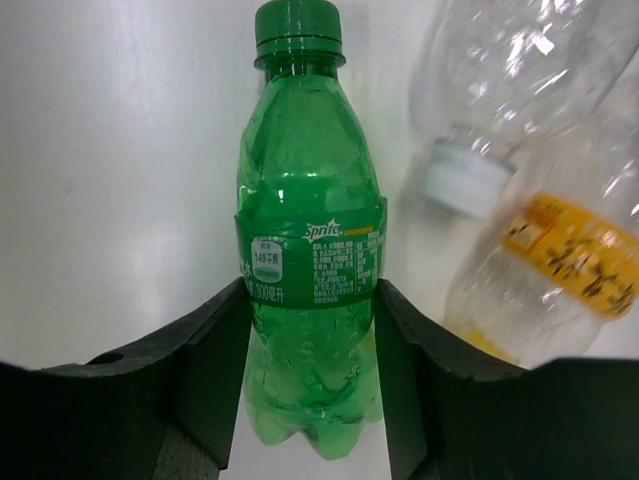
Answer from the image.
1. Locate a green bottle with one point.
(309, 200)
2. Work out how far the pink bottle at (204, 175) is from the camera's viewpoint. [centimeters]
I'd need a view that shows the pink bottle, and this one doesn't.
